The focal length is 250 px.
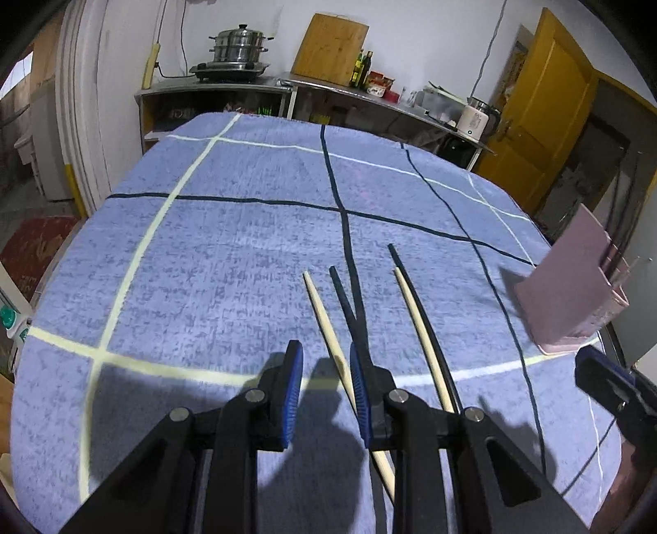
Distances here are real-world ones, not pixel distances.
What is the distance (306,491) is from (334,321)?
0.337 feet

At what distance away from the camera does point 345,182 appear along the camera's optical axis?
27.8cm

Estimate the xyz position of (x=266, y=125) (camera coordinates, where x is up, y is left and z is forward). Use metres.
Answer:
(0.261, 0.097, 0.356)

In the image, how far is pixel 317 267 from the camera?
18.3cm

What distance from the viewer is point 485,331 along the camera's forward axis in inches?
7.27

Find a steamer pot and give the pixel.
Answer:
[240,43]

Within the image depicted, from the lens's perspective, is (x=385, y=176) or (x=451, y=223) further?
(x=385, y=176)

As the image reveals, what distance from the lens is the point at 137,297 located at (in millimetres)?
128

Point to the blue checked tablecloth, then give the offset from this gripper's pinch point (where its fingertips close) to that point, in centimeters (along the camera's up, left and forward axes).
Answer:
(230,263), offset (4.8, 6.4, 3.4)

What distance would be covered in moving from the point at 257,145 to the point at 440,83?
154.7 cm

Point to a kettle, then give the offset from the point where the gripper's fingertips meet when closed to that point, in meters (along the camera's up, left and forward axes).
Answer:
(472, 119), offset (0.852, -0.743, 0.782)

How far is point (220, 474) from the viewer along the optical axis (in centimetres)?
4.4

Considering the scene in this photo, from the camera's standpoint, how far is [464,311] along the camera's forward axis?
193mm

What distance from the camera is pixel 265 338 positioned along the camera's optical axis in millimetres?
139

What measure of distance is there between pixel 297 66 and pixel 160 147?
1.257m

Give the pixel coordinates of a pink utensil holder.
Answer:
(575, 284)

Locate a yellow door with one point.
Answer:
(534,119)

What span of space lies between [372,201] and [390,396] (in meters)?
0.228

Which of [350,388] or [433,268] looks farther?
[433,268]

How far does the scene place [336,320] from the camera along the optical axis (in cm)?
15.9

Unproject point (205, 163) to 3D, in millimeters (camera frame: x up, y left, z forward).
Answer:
(134, 135, 240)

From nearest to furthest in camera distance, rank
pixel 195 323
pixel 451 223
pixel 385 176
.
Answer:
pixel 195 323 → pixel 451 223 → pixel 385 176
